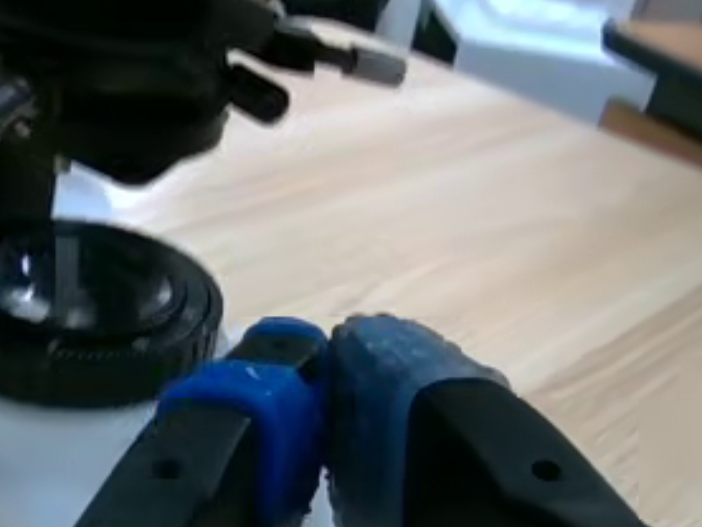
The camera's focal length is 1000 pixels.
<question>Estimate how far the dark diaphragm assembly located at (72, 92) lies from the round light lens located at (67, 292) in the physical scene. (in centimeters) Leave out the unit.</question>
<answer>5.3</answer>
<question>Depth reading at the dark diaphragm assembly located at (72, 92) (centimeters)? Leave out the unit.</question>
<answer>17.1</answer>
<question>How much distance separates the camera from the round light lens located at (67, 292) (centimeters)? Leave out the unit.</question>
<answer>20.8</answer>
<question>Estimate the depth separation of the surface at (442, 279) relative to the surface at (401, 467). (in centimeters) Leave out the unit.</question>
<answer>34.9</answer>
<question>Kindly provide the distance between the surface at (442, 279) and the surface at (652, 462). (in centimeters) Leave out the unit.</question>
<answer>13.2</answer>
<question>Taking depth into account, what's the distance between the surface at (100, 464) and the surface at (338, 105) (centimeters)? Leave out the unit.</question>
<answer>48.1</answer>
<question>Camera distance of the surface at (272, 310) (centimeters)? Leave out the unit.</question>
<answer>39.5</answer>
